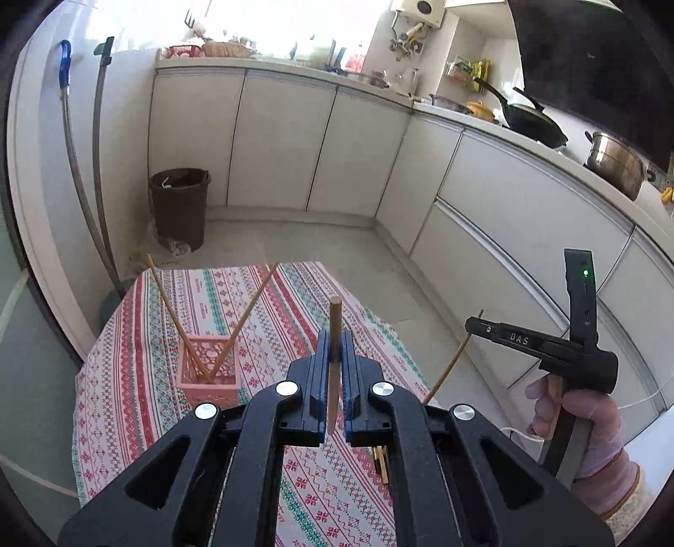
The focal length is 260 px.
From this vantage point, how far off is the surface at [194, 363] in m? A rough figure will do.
about 0.30 m
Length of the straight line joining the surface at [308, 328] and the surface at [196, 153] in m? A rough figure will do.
about 0.94 m
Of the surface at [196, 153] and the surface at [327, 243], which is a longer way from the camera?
the surface at [327, 243]
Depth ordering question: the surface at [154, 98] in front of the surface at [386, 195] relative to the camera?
yep
